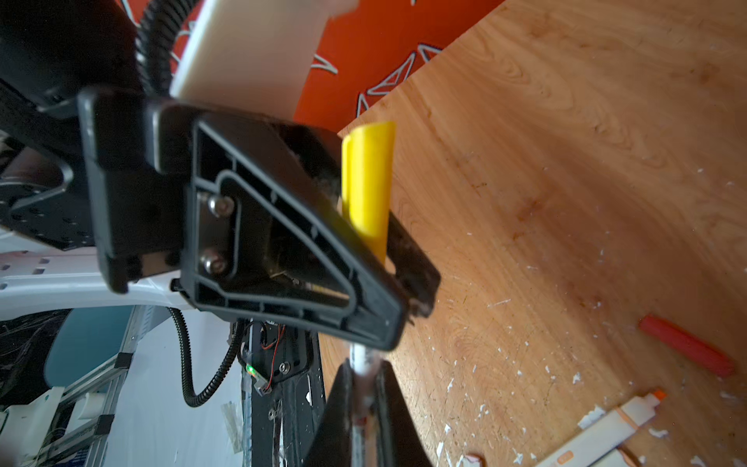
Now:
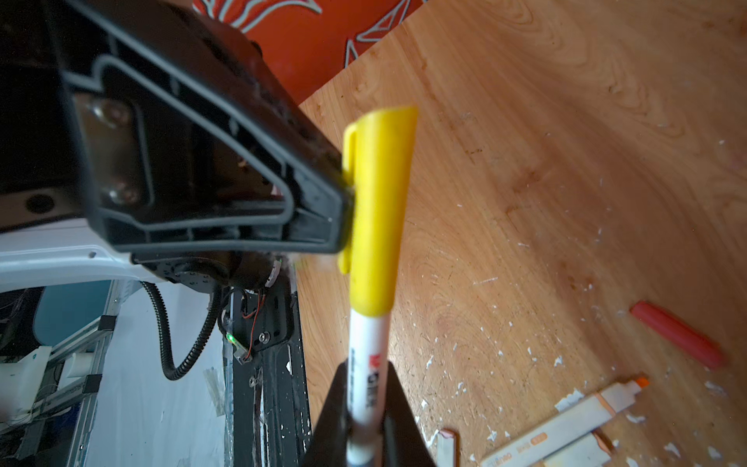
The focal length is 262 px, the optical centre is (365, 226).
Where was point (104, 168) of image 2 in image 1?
moved
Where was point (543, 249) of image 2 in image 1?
[551, 271]
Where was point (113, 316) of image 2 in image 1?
[130, 354]
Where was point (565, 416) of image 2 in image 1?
[589, 433]
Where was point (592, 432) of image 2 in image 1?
[617, 448]
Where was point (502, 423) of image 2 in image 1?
[527, 445]
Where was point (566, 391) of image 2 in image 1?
[587, 408]
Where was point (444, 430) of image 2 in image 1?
[469, 454]
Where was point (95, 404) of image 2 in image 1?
[105, 447]
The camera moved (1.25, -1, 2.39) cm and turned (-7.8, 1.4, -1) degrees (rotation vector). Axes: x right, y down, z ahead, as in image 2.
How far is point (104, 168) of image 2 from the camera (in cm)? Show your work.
In image 1: it moved, so can't triangulate
Depth by eye ~ 6.9 cm
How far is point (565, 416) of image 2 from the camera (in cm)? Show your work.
In image 1: (589, 433)
Lens distortion: small, but non-square pixels can throw off triangulation
Depth by eye ~ 17.5 cm
